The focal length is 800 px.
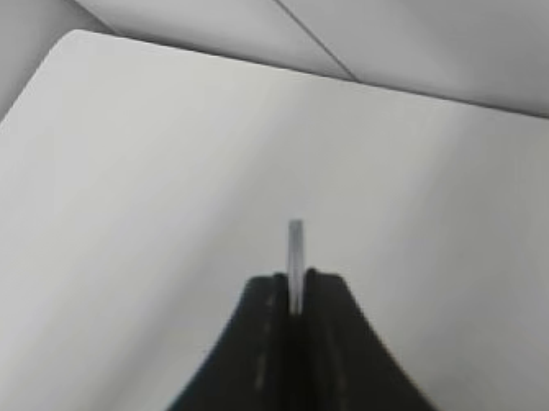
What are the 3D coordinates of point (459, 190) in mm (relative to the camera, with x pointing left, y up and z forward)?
(-79, 6, 342)

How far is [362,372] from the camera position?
0.291 ft

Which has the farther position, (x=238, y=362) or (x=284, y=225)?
(x=284, y=225)

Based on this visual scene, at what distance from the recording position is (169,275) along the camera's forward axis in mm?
458

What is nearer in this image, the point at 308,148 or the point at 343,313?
the point at 343,313

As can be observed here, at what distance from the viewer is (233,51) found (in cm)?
54.0

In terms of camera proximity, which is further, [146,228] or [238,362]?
[146,228]

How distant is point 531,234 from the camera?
30.8cm

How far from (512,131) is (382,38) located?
0.071 meters

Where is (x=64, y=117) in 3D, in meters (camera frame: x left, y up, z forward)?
(0.169, 0.072, 0.653)

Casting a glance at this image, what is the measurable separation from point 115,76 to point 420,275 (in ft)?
1.210

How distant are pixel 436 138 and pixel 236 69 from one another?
18.6 cm

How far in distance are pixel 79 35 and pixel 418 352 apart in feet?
1.657

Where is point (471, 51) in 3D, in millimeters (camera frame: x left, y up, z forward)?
(-78, 61, 313)

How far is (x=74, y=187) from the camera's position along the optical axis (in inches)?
23.00

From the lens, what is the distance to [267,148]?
0.451 metres

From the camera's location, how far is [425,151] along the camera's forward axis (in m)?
0.365

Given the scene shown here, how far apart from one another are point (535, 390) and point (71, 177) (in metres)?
0.404

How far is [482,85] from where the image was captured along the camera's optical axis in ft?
1.118

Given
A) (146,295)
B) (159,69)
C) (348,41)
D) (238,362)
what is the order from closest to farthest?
(238,362) < (348,41) < (146,295) < (159,69)

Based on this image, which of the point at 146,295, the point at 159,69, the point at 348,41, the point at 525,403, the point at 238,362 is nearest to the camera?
the point at 238,362

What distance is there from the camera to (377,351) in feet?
0.306

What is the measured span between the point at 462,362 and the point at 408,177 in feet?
0.311
